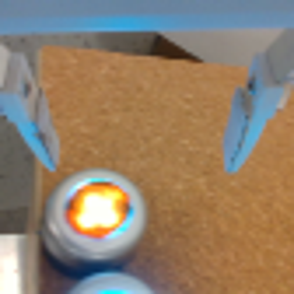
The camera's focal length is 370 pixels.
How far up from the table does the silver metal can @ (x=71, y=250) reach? 3.9 centimeters.
